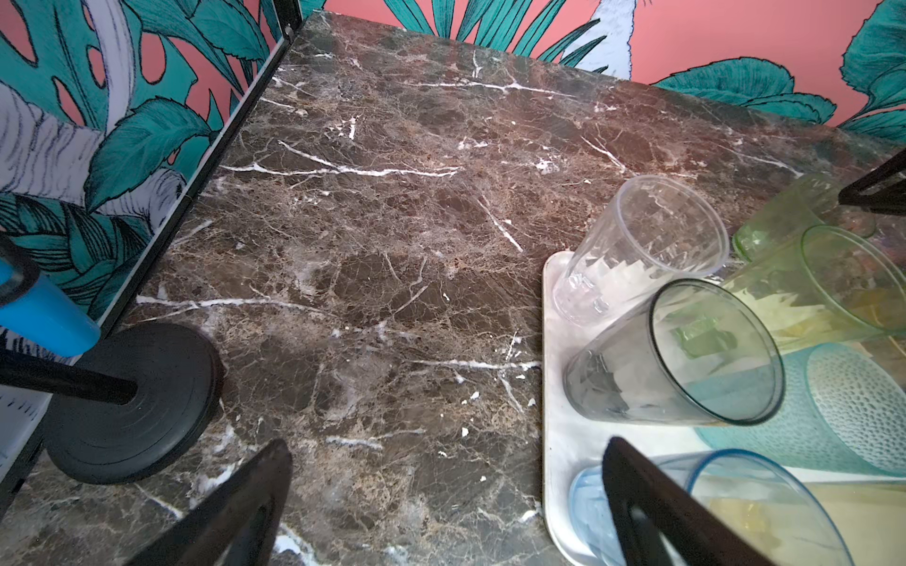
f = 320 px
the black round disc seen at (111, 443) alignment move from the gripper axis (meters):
0.245 to the left / 0.121 down
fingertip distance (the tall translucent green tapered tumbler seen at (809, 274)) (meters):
0.294
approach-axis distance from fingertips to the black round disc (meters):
0.094
